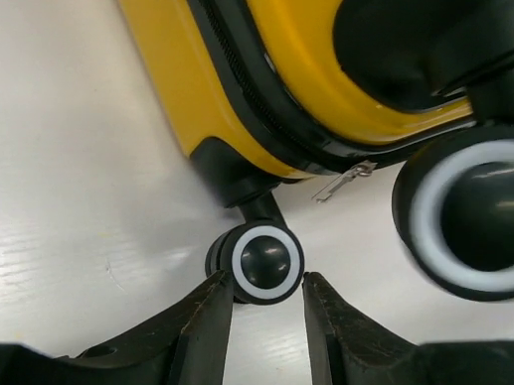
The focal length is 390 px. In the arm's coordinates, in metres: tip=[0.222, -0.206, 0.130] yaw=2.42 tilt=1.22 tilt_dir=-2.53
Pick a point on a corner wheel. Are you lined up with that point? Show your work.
Corner wheel: at (262, 263)
Where the gripper would land if lowered straight down: (172, 304)
Error right in the image: about 0.037 m
Error up in the image: about 0.021 m
Image right, in the arm's axes = (cos(yaw), sin(yaw)) = (cos(2.42), sin(2.42)) = (-0.751, 0.661)
Image up, in the arm's axes = (-sin(yaw), cos(yaw)) = (-0.661, -0.751)
Move = error right * image right + error up * image up = 0.037 * (-0.751, 0.661) + 0.021 * (-0.661, -0.751) = (-0.042, 0.009) m
Goal = tip + move = (0.222, -0.206) + (-0.042, 0.009) = (0.180, -0.197) m
Length of the move = sqrt((-0.042)^2 + 0.009^2) = 0.043 m
Lined up (within 0.02 m)? 0.043 >= 0.02, so no
